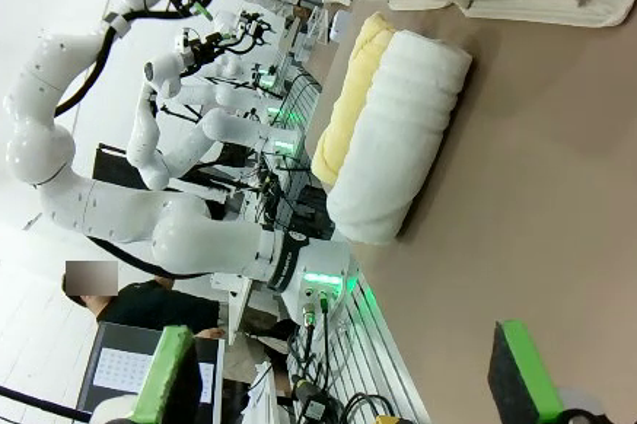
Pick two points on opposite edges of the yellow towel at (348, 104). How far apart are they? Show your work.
True span ~ 22.0 cm
Opposite edges: (319, 179), (383, 16)
Span in the image = sqrt((383 - 319)**2 + (179 - 16)**2) = 175 px
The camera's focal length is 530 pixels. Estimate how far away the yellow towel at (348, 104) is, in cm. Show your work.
Distance from the camera = focal length * true span / span in the image = 530 * 22.0 / 175 = 66.6 cm
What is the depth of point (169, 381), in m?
0.12
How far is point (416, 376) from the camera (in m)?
0.43
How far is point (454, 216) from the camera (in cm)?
45.3
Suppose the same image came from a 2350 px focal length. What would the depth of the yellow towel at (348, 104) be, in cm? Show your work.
Distance from the camera = focal length * true span / span in the image = 2350 * 22.0 / 175 = 295.4 cm
